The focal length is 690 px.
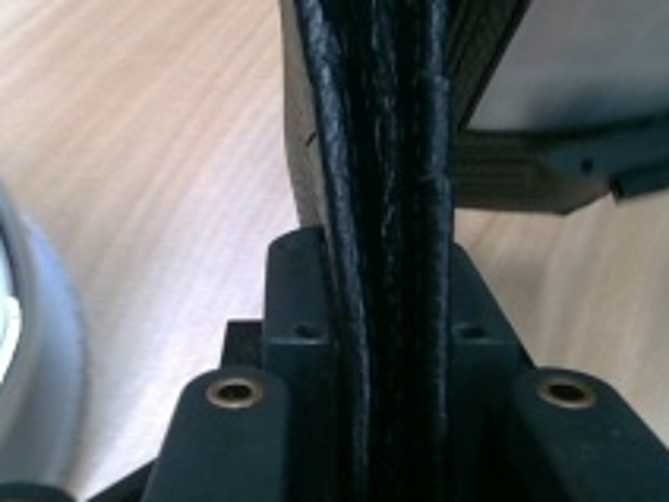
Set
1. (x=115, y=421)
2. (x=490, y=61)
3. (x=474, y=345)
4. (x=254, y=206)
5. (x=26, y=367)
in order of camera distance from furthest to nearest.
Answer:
1. (x=254, y=206)
2. (x=115, y=421)
3. (x=26, y=367)
4. (x=490, y=61)
5. (x=474, y=345)

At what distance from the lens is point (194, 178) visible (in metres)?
0.274

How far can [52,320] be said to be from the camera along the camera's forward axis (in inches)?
8.77

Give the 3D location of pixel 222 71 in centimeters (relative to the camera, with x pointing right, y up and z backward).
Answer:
(-5.0, 8.0, -30.1)

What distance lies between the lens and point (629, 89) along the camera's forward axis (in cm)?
15.5

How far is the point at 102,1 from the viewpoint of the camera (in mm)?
308

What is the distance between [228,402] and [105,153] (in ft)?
0.732

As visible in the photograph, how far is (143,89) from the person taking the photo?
289mm

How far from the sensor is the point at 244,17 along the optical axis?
319 mm

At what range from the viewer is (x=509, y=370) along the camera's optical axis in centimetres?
7.9

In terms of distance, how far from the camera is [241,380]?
74mm

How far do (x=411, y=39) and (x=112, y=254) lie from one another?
19.5 cm

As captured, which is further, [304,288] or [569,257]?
[569,257]

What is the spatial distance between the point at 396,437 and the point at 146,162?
0.218 meters

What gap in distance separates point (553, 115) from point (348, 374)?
0.109 meters

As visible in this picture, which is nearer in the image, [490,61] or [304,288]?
[304,288]

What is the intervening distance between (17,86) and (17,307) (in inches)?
5.90

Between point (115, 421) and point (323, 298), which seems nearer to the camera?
point (323, 298)

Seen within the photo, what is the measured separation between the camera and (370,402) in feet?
0.258

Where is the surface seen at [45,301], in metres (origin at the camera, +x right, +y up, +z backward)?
(-0.098, -0.017, -0.225)

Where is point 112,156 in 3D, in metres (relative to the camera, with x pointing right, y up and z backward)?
(-0.090, 0.038, -0.271)

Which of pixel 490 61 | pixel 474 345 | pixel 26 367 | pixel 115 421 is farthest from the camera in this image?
pixel 115 421

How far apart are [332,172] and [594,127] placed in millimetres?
114
